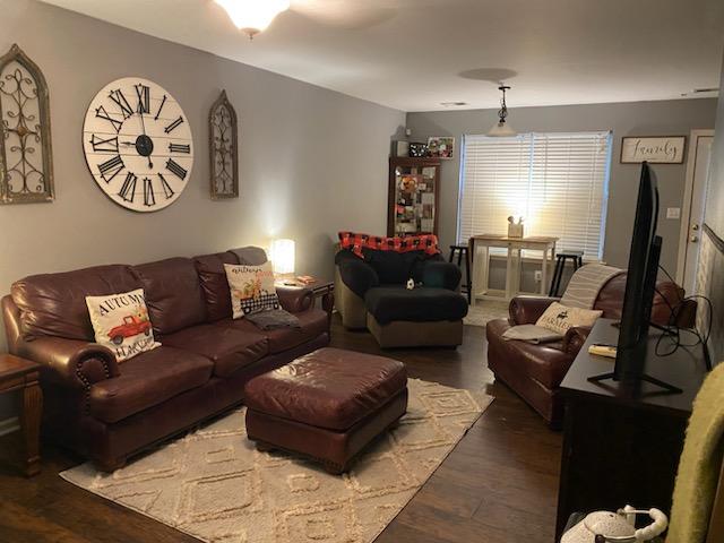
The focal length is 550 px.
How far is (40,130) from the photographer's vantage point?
306 centimetres

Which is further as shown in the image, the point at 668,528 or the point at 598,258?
the point at 598,258

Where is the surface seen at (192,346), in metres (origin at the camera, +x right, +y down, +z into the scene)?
(-1.01, 0.45, 3.30)

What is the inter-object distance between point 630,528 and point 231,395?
2532 mm

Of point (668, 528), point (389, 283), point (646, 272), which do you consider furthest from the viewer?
point (389, 283)

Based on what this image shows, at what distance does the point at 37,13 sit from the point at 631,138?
5710 mm

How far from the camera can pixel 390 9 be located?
298cm

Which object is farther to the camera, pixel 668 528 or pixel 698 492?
pixel 668 528

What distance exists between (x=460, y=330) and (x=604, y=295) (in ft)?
4.32

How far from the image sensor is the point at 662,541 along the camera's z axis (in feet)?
4.44

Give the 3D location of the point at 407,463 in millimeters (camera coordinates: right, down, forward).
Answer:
(239, 1001, 2879)

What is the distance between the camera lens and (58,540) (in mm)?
2211

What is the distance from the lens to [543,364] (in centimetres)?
332

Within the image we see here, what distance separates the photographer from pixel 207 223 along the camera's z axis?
429 cm

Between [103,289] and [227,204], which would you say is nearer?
[103,289]

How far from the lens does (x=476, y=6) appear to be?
2904 mm

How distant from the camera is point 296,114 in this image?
5.14 m

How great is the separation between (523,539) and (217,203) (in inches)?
126

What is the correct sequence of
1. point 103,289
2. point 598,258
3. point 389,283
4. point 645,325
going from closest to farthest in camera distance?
1. point 645,325
2. point 103,289
3. point 389,283
4. point 598,258

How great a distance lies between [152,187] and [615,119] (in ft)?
16.6

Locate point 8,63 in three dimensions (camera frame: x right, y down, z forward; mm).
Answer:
(-1840, -1081, 2871)

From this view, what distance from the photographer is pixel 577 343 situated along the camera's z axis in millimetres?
3221

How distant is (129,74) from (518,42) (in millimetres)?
2527
